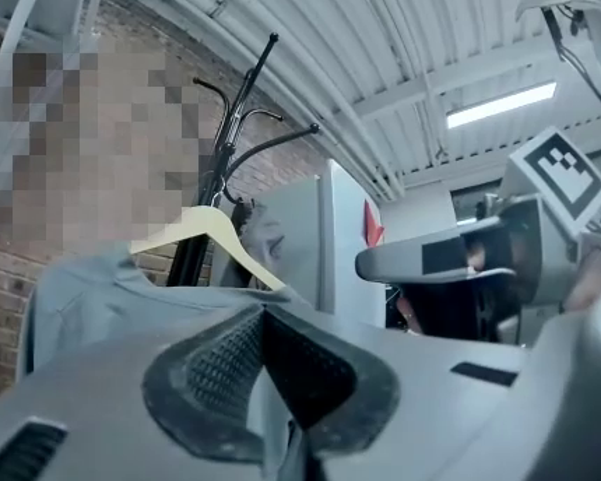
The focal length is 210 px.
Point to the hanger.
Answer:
(207, 220)

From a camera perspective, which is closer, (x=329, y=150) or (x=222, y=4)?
(x=222, y=4)

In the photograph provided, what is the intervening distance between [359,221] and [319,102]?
1262 mm

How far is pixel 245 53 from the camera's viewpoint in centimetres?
95.0

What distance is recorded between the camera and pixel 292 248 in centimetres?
61.0

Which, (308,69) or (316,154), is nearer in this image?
(308,69)

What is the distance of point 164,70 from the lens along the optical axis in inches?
27.35

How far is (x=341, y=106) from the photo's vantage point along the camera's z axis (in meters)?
1.49

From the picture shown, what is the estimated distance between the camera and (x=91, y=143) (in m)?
0.48

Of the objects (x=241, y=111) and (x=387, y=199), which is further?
(x=387, y=199)

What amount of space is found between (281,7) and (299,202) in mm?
1496

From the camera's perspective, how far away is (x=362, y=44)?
123.9 cm

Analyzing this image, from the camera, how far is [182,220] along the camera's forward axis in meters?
0.29

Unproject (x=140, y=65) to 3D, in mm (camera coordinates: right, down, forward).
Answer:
(-729, -806, 589)

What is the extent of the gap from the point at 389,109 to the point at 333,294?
1.97m

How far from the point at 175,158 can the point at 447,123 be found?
2261 millimetres

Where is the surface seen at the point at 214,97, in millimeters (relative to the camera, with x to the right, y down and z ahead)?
(-477, -820, 963)

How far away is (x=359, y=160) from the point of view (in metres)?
2.38
